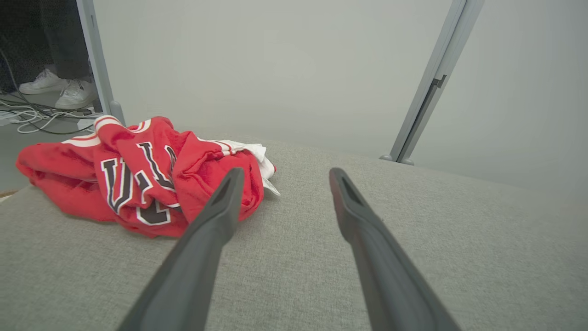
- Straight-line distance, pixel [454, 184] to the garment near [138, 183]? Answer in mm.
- 452 millimetres.
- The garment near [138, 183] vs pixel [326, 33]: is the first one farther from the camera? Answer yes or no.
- No.
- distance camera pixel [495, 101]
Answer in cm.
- 59.0 centimetres.
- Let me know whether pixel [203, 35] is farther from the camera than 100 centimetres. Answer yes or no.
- No.
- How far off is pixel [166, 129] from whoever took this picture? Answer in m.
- 0.260 metres.
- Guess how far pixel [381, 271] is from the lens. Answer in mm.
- 60 millimetres.
